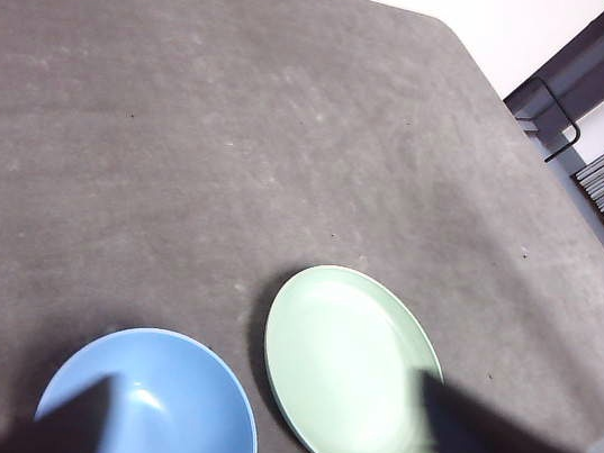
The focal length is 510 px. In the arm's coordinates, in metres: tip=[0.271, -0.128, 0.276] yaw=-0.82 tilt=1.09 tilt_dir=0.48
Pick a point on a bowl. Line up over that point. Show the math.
Bowl: pixel (151, 431)
Going straight down, the gripper lands: below the picture
Offset right in the picture ~ 0.032 m
Offset up in the picture ~ 0.073 m
Picture right, in the arm's axes = (cos(yaw), sin(yaw)) = (cos(-0.82), sin(-0.82)) = (0.682, -0.731)
Picture up, in the arm's axes = (-sin(yaw), cos(yaw)) = (0.731, 0.682)
Move = offset right * picture right + offset up * picture up = 0.032 * (0.682, -0.731) + 0.073 * (0.731, 0.682) = (0.075, 0.026) m
Target = tip + move = (0.271, -0.128) + (0.075, 0.026) = (0.346, -0.102) m
Length of the move = sqrt(0.075**2 + 0.026**2) = 0.079 m
Lined up before moving (within 0.02 m)? 0.079 >= 0.02, so no
